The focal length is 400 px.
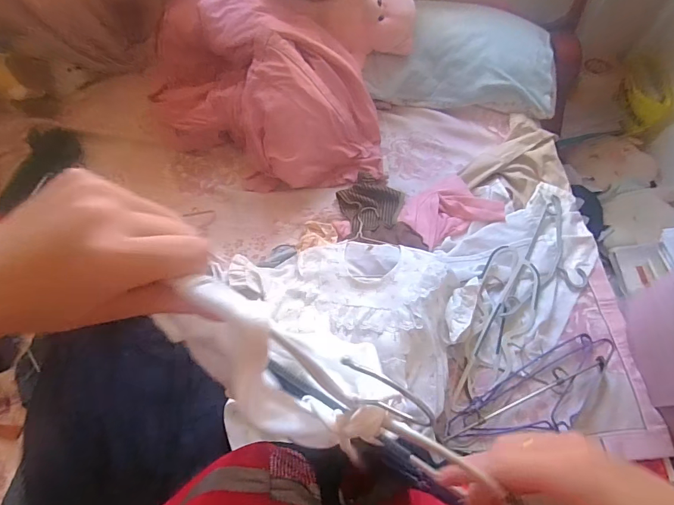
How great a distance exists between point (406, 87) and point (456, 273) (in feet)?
1.951

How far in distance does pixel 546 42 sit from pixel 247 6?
878 mm

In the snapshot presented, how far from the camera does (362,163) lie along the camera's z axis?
45.03 inches

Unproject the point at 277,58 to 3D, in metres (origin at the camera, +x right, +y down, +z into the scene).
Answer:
(-0.144, -0.493, 1.008)

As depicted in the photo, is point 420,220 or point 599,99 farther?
point 599,99

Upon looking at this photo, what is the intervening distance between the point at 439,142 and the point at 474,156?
0.117 metres

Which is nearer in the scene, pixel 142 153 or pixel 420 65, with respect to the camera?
pixel 420 65

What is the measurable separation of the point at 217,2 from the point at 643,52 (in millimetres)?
1422

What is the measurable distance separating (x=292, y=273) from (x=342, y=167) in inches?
14.26

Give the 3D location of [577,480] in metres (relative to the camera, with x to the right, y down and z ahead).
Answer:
(0.124, 0.117, 0.197)

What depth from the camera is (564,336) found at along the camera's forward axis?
92.8 centimetres

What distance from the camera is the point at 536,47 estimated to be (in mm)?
1117

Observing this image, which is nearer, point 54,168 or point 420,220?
point 420,220

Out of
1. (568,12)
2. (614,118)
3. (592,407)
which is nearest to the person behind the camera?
(592,407)

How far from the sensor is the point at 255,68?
3.376 feet

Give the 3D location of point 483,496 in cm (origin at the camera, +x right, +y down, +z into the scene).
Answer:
(9.3, 15.3, 24.5)

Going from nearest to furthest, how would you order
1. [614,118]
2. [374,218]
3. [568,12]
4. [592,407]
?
[592,407]
[374,218]
[568,12]
[614,118]

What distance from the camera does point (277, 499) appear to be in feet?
1.359

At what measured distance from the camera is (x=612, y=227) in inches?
53.59

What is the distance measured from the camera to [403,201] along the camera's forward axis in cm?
110.5

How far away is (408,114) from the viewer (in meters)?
1.233

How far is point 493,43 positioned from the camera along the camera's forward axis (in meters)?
1.101

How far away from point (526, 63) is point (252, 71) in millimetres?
775
